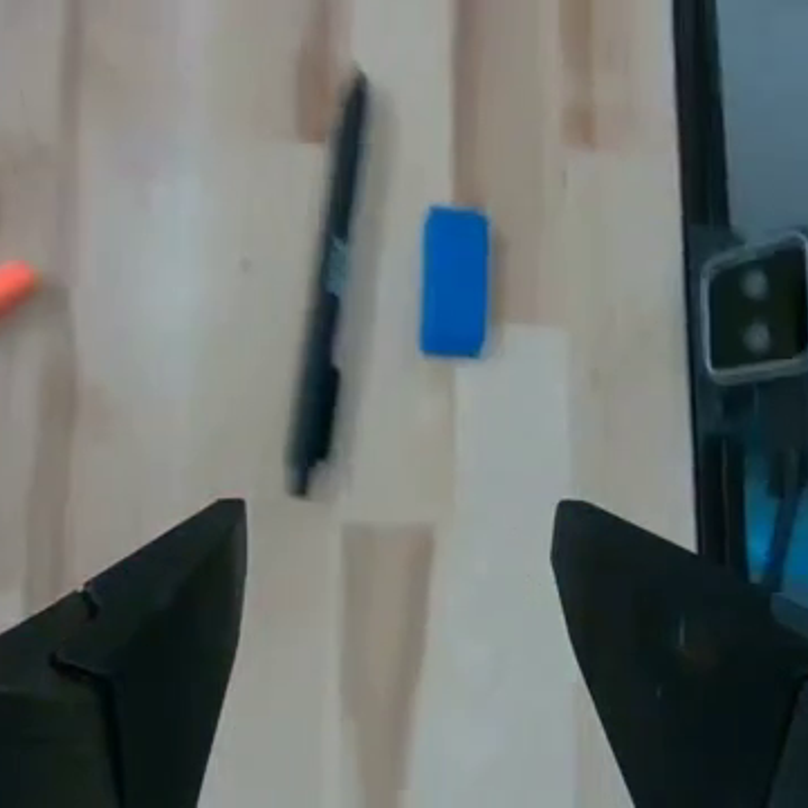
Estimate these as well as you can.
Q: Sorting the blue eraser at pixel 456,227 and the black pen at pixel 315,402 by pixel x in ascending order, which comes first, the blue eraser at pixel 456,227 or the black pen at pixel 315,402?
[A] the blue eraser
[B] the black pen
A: [B]
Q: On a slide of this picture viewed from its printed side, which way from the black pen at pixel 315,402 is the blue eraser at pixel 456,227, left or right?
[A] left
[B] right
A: [B]
